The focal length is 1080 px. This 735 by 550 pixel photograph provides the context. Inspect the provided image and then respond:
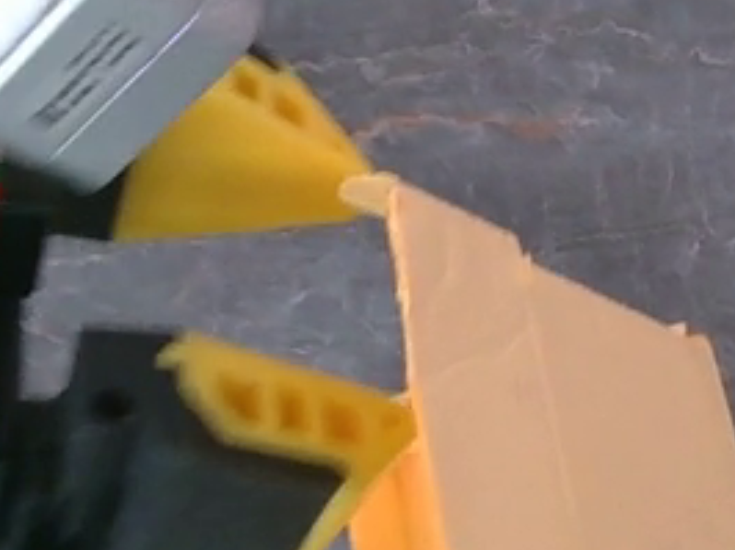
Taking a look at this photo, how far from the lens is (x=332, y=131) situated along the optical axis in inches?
10.53

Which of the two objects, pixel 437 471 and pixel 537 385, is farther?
pixel 537 385

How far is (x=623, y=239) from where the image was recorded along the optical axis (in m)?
0.356

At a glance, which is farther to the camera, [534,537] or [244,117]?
[244,117]

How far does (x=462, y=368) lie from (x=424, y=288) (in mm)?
16

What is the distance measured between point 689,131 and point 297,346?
154 millimetres

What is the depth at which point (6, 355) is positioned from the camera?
0.661 ft

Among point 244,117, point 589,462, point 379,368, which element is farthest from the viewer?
point 379,368

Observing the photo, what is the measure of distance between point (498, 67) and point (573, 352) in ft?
0.630

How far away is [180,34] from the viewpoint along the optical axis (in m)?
0.156

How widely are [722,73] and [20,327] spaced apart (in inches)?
10.11

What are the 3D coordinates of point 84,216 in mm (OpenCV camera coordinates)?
(-65, -13, 263)

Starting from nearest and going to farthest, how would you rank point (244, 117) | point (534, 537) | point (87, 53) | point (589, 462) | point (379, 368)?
point (87, 53), point (534, 537), point (589, 462), point (244, 117), point (379, 368)

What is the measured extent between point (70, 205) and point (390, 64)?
0.178 meters

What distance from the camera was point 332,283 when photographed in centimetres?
38.4

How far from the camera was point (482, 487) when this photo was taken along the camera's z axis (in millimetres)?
183

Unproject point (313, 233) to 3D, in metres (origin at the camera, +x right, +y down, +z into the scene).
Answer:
(-0.018, -0.014, 0.393)

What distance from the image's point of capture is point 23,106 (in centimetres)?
16.2

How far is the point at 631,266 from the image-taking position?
1.153ft

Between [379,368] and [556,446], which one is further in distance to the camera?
[379,368]

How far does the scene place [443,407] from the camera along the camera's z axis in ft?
0.599

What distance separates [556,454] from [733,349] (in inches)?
5.89

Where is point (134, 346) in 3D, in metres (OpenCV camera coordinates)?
(-0.038, 0.012, 0.187)
